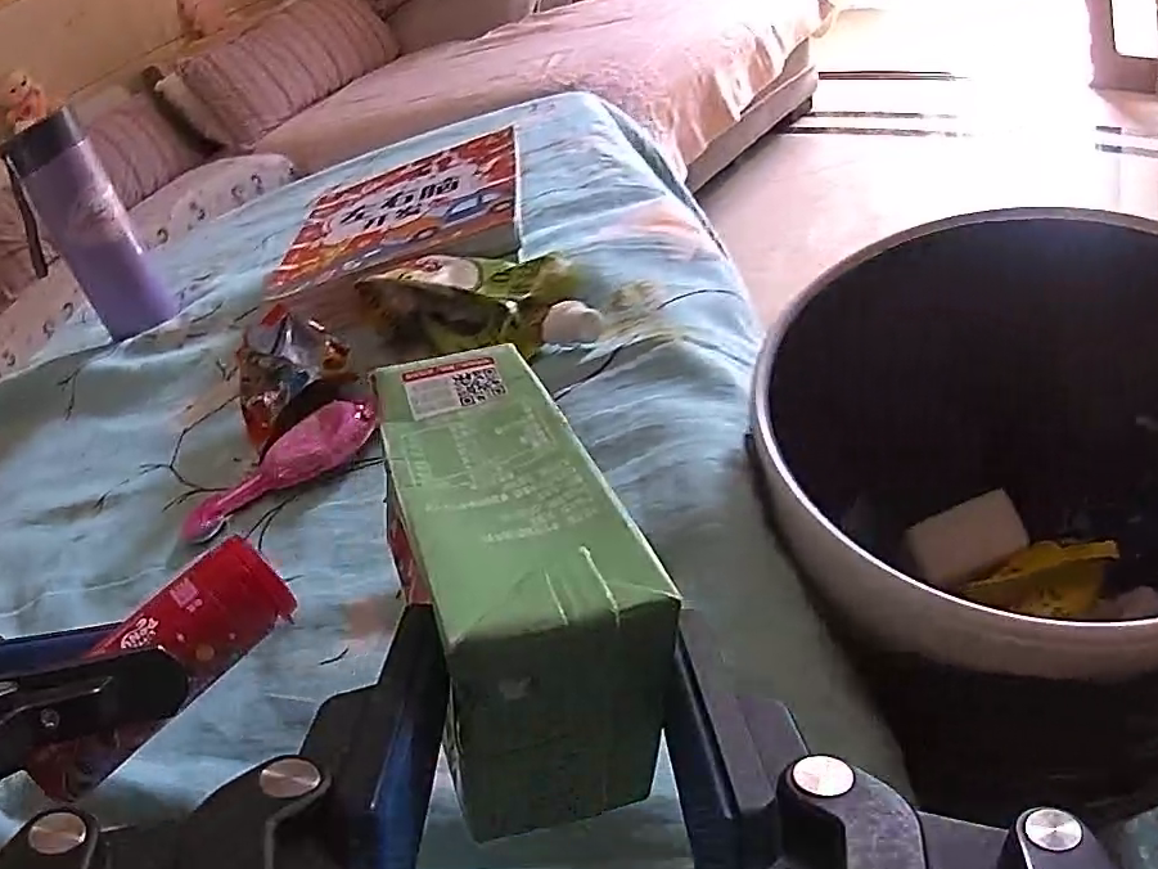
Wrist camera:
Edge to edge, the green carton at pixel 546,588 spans 3.0 cm.
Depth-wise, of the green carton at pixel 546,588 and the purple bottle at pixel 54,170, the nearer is the green carton.
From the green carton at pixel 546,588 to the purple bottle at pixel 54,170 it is 56.0 cm.
